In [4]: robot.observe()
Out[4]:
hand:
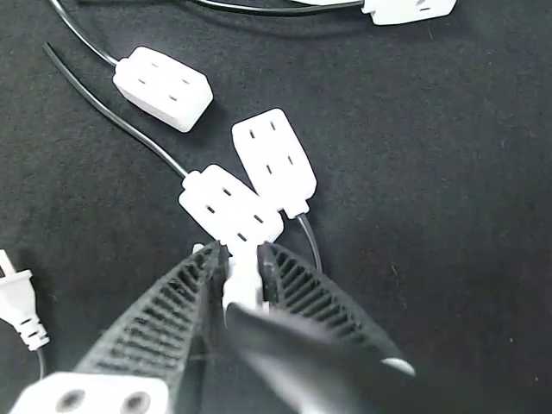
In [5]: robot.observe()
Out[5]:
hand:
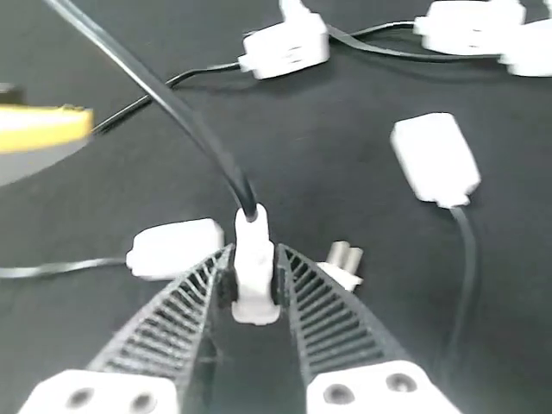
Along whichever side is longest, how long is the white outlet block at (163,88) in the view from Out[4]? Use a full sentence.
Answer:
The true length of the white outlet block at (163,88) in the view from Out[4], not its pixel size, is 55 millimetres.
